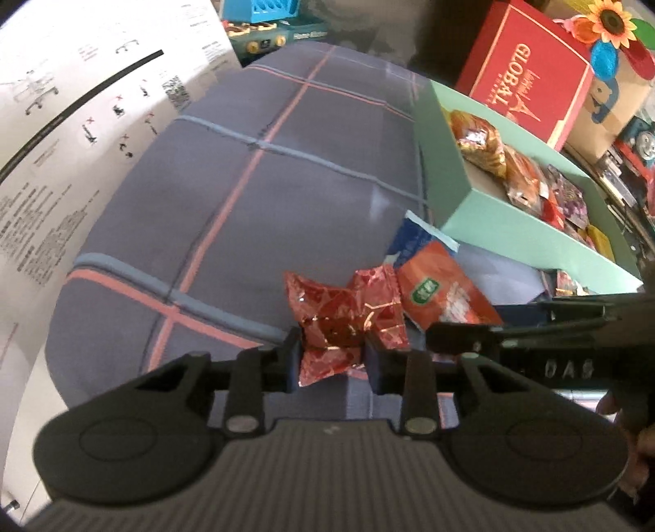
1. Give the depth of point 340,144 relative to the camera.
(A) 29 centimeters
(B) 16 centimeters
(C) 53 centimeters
A
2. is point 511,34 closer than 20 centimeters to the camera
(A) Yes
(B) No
B
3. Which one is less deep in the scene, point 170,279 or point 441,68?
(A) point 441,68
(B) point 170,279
B
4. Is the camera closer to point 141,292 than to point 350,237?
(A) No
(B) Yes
B
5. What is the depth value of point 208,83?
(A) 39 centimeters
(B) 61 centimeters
A
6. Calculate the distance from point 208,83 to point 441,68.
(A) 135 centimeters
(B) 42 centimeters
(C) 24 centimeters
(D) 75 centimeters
D
